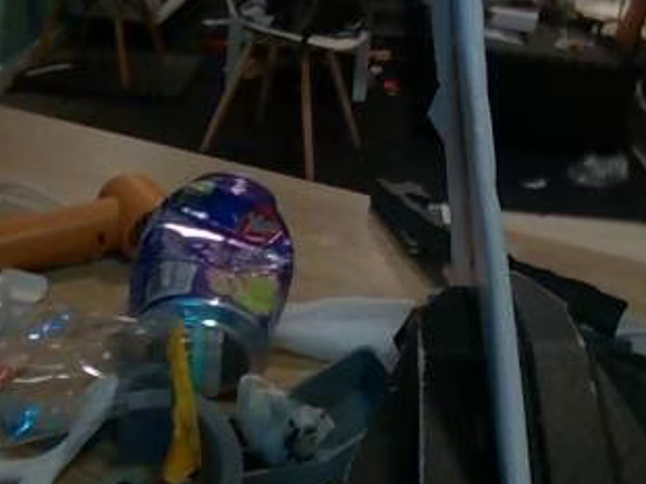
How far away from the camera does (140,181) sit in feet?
1.758

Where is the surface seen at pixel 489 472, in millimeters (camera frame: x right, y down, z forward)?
(14, 20, 73)

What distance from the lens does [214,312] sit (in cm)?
37.4

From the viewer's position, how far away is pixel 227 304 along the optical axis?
1.244 ft

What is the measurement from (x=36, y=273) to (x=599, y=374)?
1.515 ft

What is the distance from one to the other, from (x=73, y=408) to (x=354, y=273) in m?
0.214

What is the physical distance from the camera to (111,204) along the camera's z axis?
522mm

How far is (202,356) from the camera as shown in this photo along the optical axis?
1.174 feet

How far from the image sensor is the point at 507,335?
0.260 feet

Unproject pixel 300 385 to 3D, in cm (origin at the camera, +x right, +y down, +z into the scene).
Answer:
(-0.9, 6.0, 36.7)

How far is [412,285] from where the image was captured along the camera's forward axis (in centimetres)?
52.6

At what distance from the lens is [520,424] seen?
73 millimetres

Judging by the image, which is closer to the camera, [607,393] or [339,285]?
[607,393]

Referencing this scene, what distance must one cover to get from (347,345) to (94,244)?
0.176m

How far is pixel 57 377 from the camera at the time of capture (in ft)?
1.246

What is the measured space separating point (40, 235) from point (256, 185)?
0.450 feet

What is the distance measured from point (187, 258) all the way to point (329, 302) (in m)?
0.081

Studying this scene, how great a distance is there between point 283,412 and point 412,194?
0.293 meters

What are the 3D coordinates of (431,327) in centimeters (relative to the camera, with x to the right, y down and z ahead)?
(1.1, 0.9, 8.8)
